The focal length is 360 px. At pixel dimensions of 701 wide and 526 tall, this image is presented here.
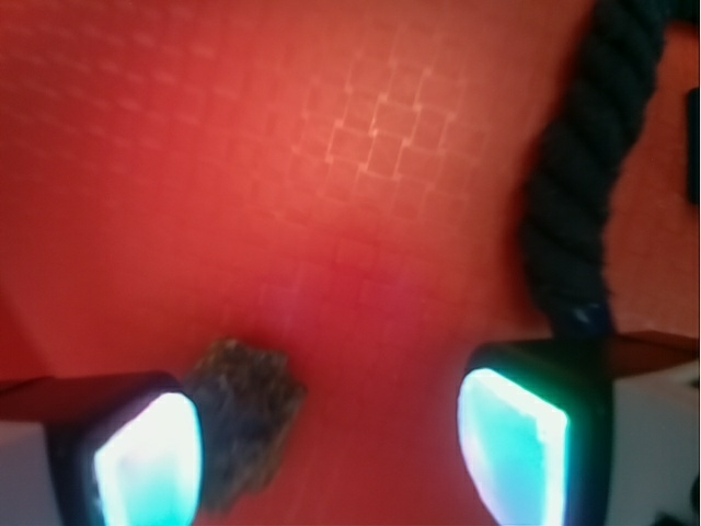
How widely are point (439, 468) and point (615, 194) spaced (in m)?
0.080

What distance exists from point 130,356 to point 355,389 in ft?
0.197

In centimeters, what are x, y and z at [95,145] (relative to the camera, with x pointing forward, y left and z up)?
(8.6, 5.9, 3.1)

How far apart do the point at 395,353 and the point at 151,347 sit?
0.207ft

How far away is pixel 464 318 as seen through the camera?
8.6 centimetres

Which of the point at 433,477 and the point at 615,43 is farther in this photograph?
the point at 433,477

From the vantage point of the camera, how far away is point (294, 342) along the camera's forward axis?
3.53 inches

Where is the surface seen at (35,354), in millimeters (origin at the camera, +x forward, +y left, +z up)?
(96, 84, -24)

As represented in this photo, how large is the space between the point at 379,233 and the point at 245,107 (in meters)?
0.042

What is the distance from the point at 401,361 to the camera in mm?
88

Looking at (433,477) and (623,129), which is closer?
(623,129)

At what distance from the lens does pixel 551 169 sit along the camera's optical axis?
0.076 metres

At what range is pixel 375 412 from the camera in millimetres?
91

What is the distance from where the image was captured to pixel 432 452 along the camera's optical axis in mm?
92

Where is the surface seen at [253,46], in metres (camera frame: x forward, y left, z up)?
(0.080, 0.018, 0.051)

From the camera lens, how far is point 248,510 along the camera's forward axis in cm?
9.8

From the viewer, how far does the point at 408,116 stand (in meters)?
0.080

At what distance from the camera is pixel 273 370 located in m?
0.085

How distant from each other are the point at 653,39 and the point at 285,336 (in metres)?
0.108

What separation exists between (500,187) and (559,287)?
0.025m
